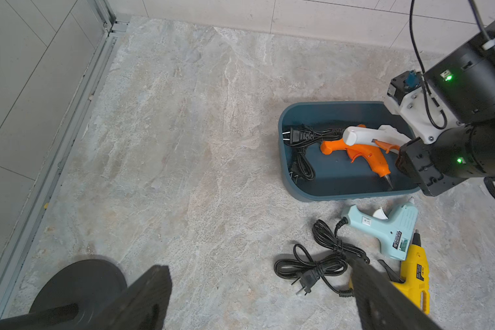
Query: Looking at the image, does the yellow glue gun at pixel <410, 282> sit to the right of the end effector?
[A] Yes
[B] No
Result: A
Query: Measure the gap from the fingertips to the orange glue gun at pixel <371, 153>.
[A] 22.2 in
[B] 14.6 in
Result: B
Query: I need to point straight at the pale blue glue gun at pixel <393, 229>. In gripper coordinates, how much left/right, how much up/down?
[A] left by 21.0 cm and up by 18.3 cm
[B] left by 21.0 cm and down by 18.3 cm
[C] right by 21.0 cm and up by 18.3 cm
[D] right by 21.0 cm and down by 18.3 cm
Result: D
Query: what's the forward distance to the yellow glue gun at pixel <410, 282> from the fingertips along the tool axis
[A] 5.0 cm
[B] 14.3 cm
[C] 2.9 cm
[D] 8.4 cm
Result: B
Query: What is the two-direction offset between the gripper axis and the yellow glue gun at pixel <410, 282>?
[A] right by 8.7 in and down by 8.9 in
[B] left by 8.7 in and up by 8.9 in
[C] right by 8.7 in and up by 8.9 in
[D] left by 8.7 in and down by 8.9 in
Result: A
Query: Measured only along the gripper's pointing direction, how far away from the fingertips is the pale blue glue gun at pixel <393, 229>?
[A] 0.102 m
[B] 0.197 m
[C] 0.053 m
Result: B
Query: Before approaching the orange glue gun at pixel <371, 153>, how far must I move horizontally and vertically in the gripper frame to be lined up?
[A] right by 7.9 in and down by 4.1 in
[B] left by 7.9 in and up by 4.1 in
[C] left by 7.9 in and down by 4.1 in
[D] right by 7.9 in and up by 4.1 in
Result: A
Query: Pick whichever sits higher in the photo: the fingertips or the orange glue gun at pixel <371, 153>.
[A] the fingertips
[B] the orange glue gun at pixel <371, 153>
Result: B
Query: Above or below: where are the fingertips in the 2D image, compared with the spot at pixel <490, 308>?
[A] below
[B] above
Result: B
